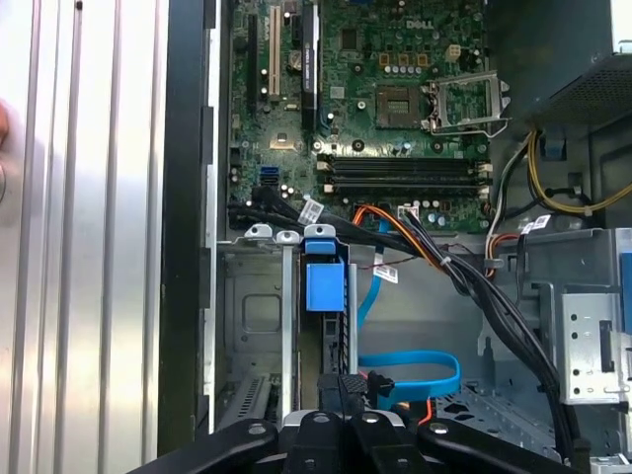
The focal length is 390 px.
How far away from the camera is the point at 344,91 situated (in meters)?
0.370

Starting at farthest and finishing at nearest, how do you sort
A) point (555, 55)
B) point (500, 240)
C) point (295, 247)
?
point (500, 240)
point (555, 55)
point (295, 247)

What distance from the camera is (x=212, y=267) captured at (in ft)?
0.673

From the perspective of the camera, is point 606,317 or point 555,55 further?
point 555,55

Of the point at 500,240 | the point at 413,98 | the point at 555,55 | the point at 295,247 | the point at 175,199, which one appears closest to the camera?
the point at 175,199

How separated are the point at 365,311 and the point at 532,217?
0.656 feet

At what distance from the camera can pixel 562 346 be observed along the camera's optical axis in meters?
0.217

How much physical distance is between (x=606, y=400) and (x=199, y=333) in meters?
0.224

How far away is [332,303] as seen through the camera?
216mm

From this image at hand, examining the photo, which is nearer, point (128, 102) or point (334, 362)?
point (334, 362)

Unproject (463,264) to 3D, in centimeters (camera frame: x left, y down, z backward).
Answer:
(-11.7, 1.7, -30.7)

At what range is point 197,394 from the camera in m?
0.198

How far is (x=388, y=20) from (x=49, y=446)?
51.0 centimetres

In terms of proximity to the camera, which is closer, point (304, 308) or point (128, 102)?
point (304, 308)

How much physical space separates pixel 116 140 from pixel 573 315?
399 millimetres

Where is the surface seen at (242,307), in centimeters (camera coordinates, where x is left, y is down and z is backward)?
(6.7, 6.1, -36.7)

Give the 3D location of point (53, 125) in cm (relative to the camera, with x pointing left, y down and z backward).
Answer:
(25.3, -11.4, -37.6)

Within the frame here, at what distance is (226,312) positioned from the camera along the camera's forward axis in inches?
14.35

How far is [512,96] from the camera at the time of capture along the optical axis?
1.129 ft

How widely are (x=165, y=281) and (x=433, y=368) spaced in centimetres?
26.5

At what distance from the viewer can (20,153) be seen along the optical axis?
37.3 centimetres

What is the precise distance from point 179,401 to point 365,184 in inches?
9.37

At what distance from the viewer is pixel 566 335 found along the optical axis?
215 mm
